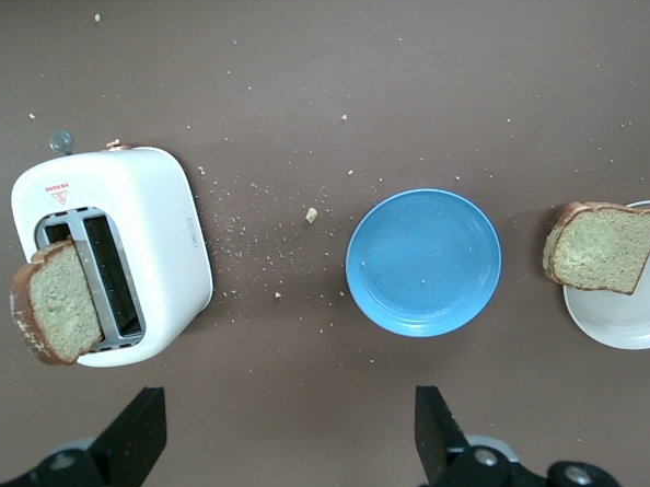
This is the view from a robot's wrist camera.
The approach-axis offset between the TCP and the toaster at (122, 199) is 9.8 in.
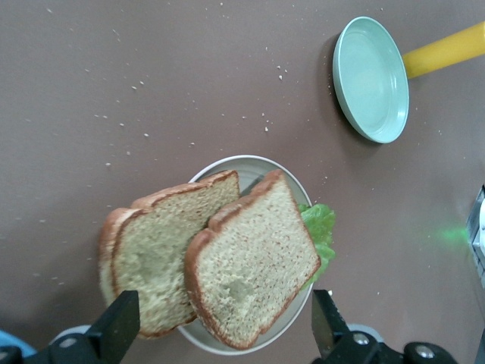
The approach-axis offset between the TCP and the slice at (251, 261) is 3.4 in.
